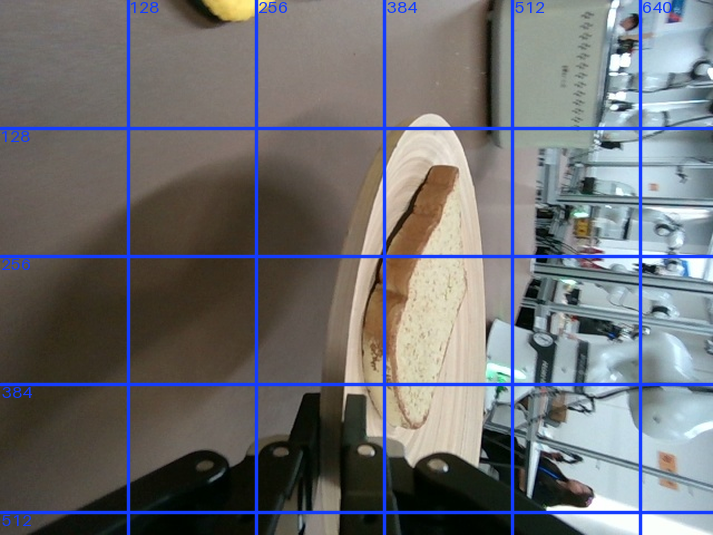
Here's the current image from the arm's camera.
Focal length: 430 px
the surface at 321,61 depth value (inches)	12.5
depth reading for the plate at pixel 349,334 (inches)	5.8
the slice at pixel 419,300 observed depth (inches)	8.2
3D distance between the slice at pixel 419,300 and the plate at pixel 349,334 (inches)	2.7
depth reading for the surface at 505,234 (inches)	40.6
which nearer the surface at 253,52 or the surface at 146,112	surface at 146,112
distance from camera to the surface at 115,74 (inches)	7.4
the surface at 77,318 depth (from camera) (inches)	7.3
